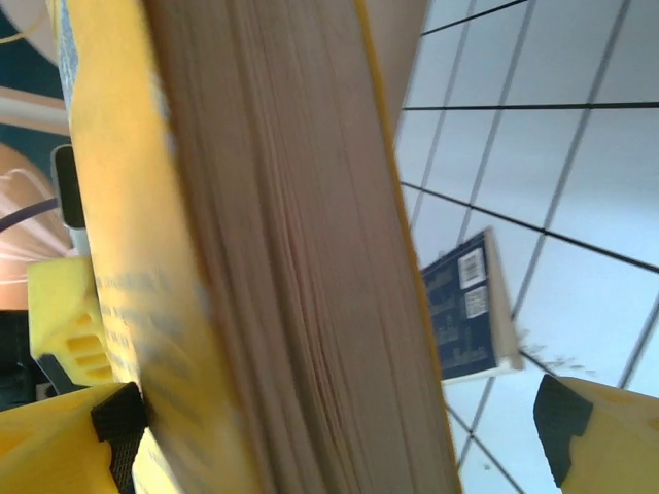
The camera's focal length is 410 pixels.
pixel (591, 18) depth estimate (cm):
31.4
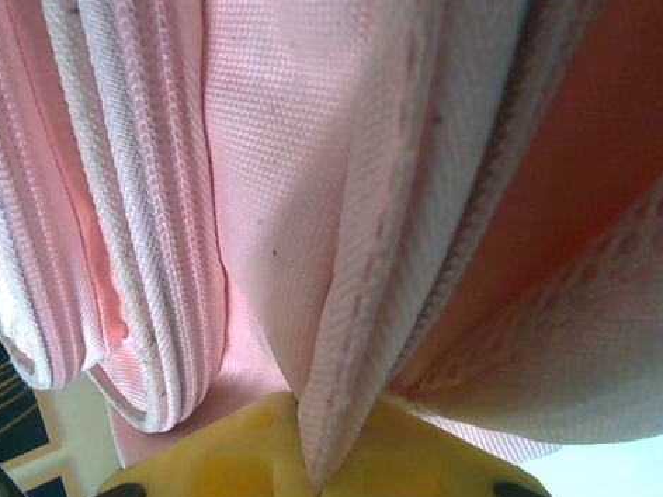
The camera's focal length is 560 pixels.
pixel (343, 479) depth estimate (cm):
6.5
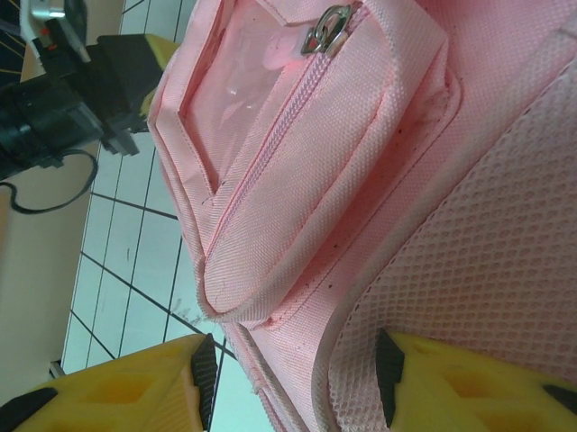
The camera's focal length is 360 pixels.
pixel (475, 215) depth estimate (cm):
7.7
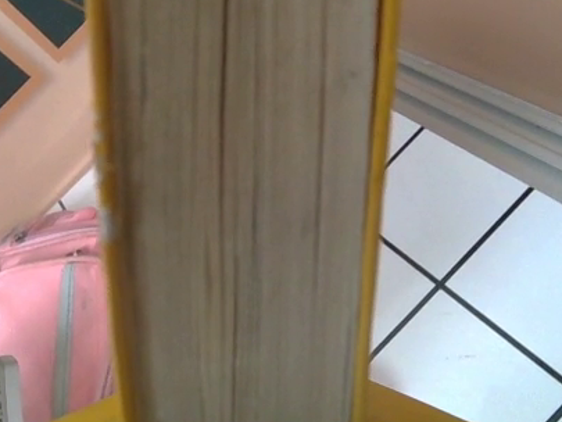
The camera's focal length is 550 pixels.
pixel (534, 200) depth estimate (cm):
38.6
